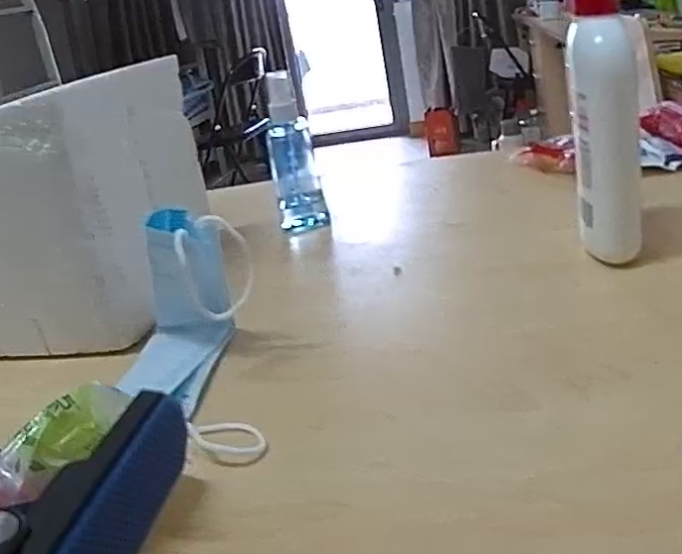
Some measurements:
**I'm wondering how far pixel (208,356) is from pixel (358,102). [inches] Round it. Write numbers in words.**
one hundred forty-eight inches

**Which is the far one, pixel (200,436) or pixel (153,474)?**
pixel (200,436)

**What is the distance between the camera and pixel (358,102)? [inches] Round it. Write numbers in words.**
one hundred fifty-three inches

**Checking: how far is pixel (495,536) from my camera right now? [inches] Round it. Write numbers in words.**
seven inches

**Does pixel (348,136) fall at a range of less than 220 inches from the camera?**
yes

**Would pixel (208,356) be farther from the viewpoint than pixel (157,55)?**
no

